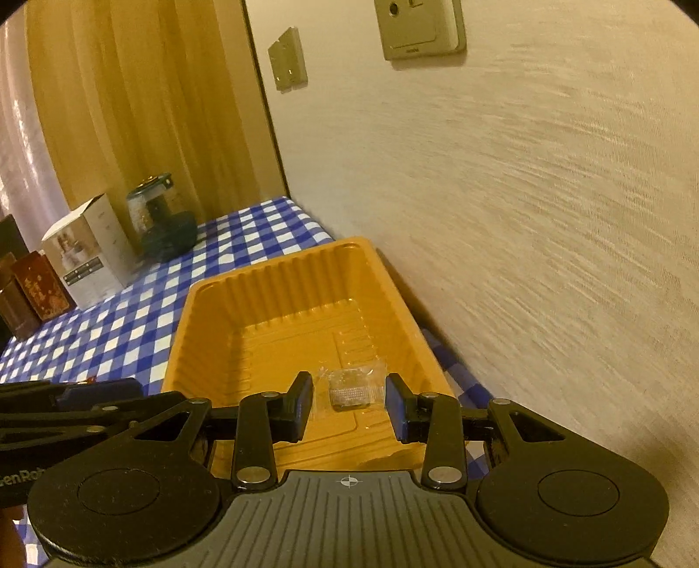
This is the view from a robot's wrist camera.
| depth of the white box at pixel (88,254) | 47.6 cm |
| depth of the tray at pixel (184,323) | 30.1 cm |
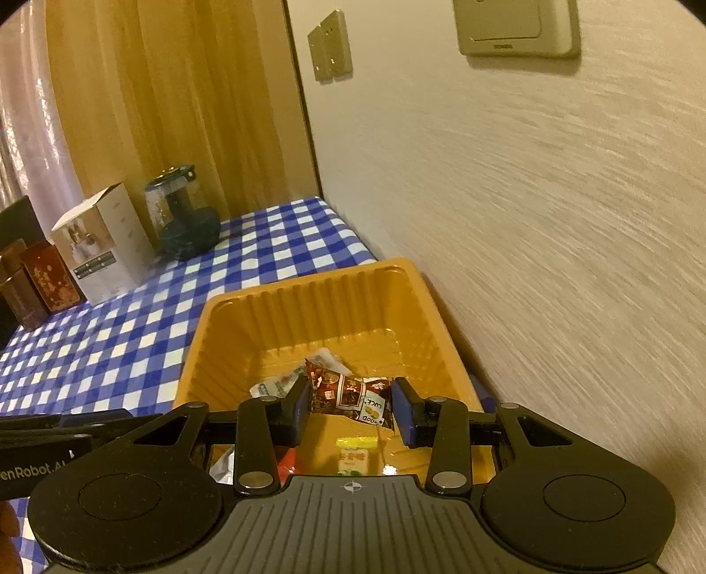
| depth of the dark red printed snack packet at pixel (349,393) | 13.6 cm |
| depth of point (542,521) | 4.1 cm |
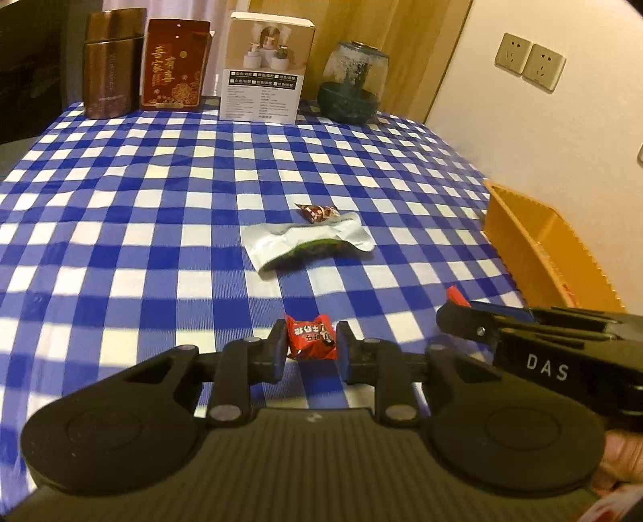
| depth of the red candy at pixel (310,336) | 14.1 cm |
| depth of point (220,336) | 19.6 cm |
